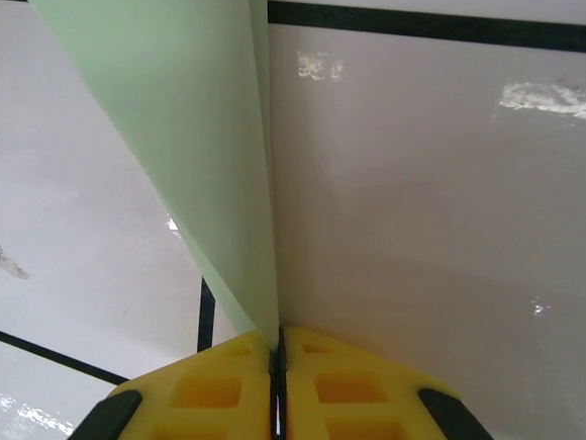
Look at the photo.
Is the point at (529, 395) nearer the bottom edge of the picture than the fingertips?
yes
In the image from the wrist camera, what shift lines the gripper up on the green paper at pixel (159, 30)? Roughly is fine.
left: 2 cm, up: 7 cm
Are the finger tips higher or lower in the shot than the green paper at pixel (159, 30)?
lower
